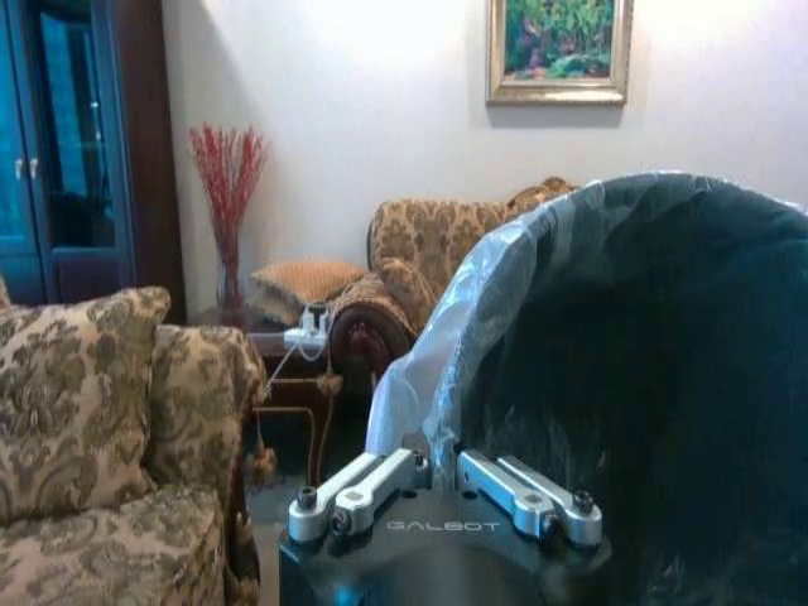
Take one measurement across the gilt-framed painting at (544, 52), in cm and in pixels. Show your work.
Physical size ≈ 78.4 cm
Opposite edges: (489, 52), (628, 52)
Apparent size = 628 - 489 = 139 px
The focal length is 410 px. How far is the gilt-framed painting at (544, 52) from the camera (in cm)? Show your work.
Distance = focal length × physical size / apparent size = 410 × 78.4 / 139 = 231.3 cm
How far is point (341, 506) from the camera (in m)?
0.129
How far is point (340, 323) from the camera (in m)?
1.487
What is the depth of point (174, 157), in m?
2.320
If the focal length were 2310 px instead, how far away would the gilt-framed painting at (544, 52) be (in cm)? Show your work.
Distance = focal length × physical size / apparent size = 2310 × 78.4 / 139 = 1302.9 cm
